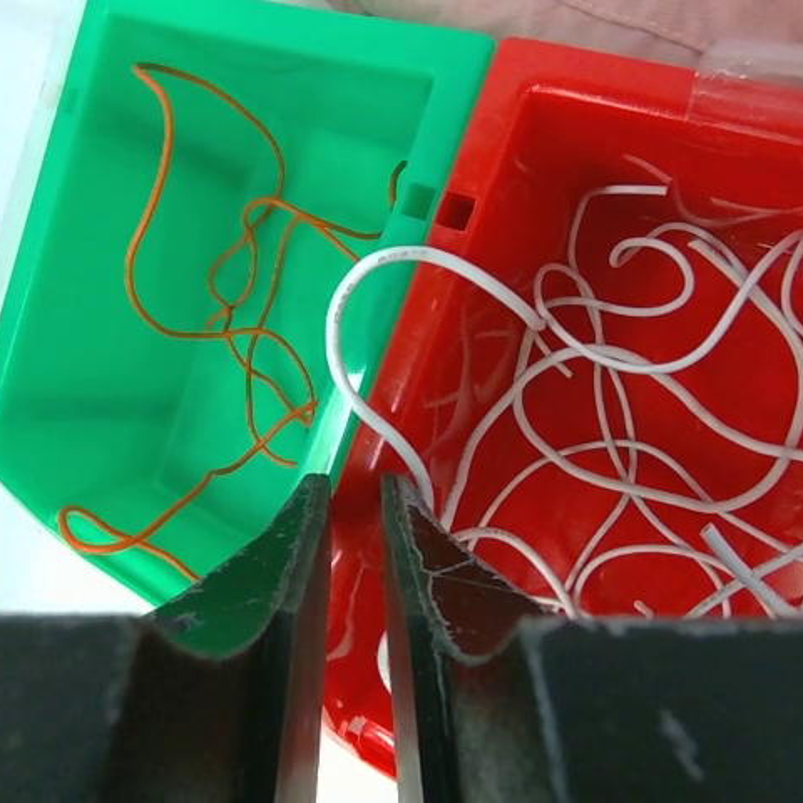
Robot self-check: advance 18 centimeters in gripper direction; still short of the bright green tray near [111, 405]?
Answer:
no
left or right of the jaws: the red tray near [579, 107]
Reply in plain English.
Answer:
Compared with the jaws, the red tray near [579, 107] is off to the right.
Which side of the fingers is the bright green tray near [111, 405] on, and how far over (cm)? Reply in plain English.
Answer:
The left/right gap between the gripper fingers and the bright green tray near [111, 405] measures 8.3 centimeters left.
How far forward must the end effector still travel before its fingertips come level with the red tray near [579, 107] (cm)? Reply in plain English.
Answer:
Measured along the approach axis, the fingertips are short of the red tray near [579, 107] by 4.8 centimeters.
